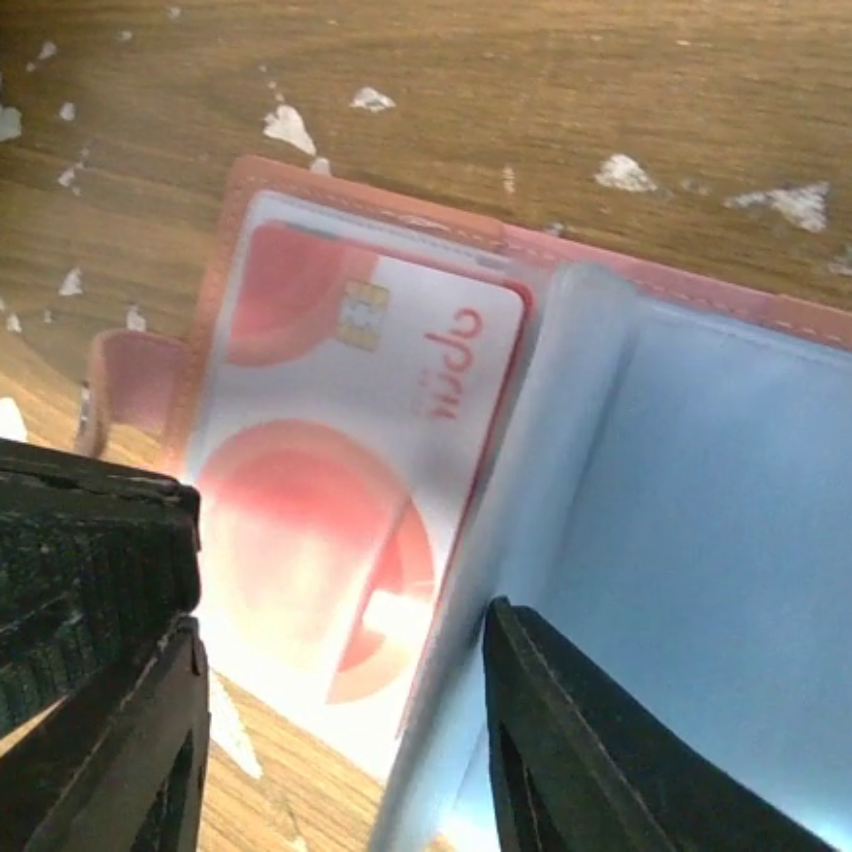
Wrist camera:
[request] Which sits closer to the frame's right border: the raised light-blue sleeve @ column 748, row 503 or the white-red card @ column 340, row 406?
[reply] the raised light-blue sleeve
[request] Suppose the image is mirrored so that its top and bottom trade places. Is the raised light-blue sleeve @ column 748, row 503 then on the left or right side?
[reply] right
